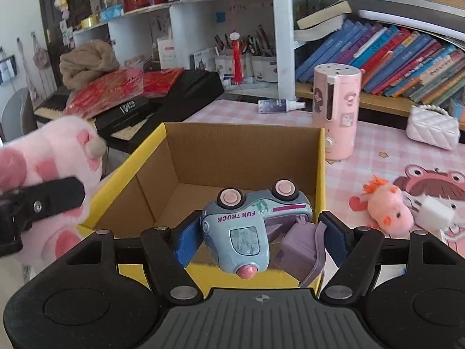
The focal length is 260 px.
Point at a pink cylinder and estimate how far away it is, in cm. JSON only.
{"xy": [336, 82], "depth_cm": 39.7}
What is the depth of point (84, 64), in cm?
90.3
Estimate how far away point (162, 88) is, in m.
0.718
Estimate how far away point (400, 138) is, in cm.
53.7
